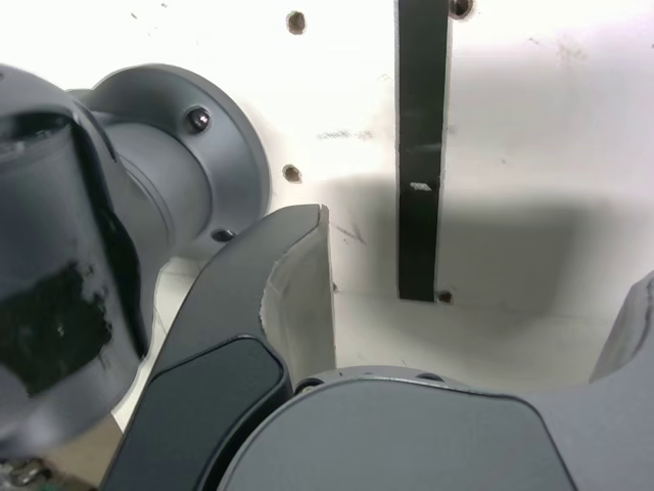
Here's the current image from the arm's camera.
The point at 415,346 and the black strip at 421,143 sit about 12.4cm from each other.
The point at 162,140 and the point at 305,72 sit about 7.0cm from each other.
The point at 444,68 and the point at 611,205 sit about 9.2cm from each other.
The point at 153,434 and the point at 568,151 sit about 17.4cm from each other.
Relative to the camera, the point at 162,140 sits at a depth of 17.7cm.
